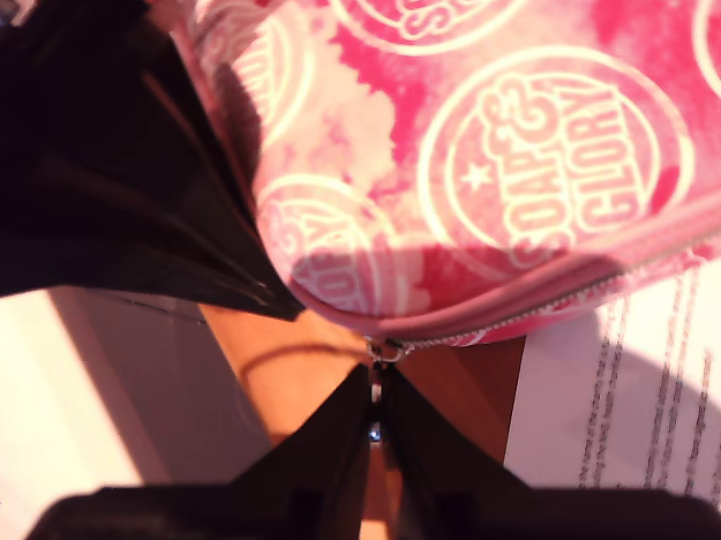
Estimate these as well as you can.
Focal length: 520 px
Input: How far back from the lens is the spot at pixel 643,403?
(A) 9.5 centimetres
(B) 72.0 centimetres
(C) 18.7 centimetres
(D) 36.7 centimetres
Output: (C)
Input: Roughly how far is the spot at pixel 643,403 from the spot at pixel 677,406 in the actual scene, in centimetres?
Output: 1.1 centimetres.
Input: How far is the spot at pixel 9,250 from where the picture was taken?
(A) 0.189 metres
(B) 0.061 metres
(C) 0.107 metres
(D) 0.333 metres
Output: (C)
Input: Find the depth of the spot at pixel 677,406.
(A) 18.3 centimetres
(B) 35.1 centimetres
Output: (A)
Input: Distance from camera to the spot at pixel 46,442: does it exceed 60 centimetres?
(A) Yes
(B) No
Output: (B)
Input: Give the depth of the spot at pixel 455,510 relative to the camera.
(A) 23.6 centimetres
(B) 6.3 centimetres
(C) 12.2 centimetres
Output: (B)
